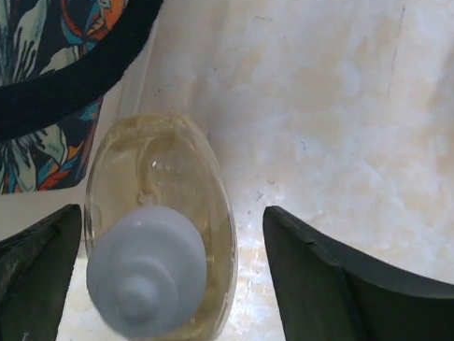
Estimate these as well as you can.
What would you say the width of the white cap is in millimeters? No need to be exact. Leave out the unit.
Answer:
29
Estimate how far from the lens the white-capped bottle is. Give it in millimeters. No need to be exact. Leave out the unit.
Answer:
88
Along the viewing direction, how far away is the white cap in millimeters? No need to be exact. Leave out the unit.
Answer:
83
